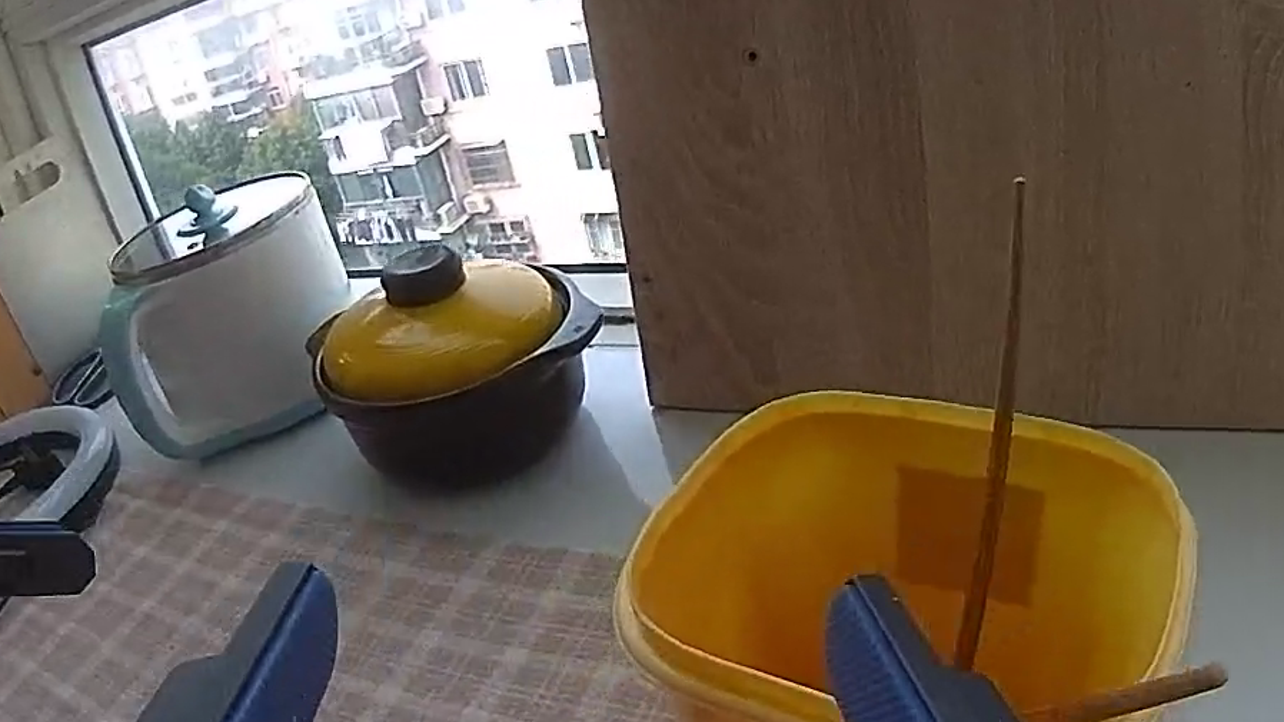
Operator: What's the overall length of the yellow lid at (441,326) (mm)?
Robot: Looks like 143 millimetres.
Operator: Which is nearer to the camera, would you say: the yellow tub at (822,488) or the yellow lid at (441,326)?
Robot: The yellow tub is the nearer one.
